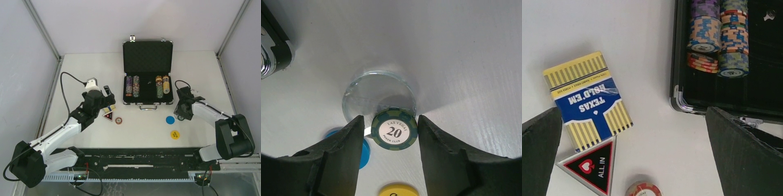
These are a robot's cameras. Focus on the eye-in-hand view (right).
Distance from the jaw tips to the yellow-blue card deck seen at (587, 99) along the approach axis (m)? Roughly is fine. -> 0.07 m
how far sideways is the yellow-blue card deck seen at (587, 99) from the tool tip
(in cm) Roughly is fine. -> left: 5 cm
